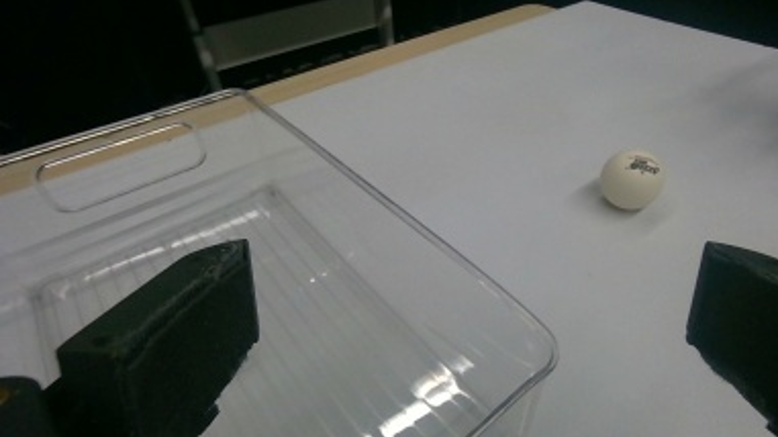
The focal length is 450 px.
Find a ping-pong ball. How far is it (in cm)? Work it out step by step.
Position in the image: (631, 172)
Endpoints: (633, 150), (633, 209)
Apparent span = 209 - 150 = 59 px
Real span ≈ 3.9 cm
Distance from the camera = focal length × real span / apparent span = 450 × 3.9 / 59 = 29.7 cm
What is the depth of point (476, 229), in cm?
30.0
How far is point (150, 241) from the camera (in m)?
0.295
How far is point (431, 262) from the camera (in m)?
0.190
